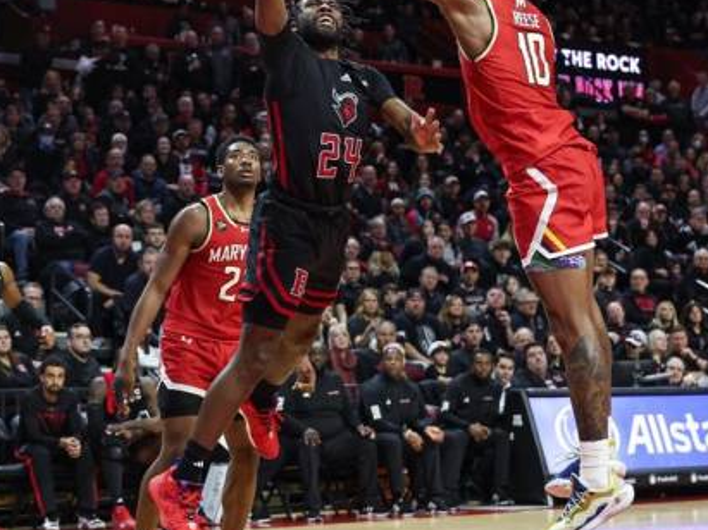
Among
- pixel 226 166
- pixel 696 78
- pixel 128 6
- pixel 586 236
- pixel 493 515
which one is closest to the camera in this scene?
pixel 586 236

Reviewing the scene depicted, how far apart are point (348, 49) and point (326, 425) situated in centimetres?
604

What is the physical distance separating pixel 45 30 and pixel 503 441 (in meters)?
9.03

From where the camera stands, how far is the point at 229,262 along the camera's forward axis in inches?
263

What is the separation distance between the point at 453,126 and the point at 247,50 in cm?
306

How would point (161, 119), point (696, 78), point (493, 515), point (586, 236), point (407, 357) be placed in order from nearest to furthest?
point (586, 236)
point (493, 515)
point (407, 357)
point (161, 119)
point (696, 78)

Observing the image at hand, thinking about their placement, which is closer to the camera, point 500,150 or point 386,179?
point 500,150

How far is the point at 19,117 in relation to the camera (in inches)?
605

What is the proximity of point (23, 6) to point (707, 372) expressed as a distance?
10241 mm

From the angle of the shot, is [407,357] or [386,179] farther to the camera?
[386,179]

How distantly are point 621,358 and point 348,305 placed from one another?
2.86 m

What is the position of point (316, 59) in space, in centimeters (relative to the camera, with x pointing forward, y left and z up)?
(576, 15, 84)

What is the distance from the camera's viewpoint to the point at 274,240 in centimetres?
554

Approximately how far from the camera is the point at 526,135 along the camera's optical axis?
210 inches

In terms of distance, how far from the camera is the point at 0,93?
624 inches

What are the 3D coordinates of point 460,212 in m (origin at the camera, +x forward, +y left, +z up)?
(17.69, -1.34, 0.66)

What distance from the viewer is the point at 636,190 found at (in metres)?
19.0

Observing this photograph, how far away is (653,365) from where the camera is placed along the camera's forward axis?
14369mm

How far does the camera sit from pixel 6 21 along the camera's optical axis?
62.2 feet

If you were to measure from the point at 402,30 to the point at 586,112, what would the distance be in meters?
3.22

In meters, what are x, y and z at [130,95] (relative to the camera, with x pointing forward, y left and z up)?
(16.85, 2.63, 2.00)

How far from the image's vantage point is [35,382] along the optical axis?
38.1 ft

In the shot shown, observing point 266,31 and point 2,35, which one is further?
point 2,35
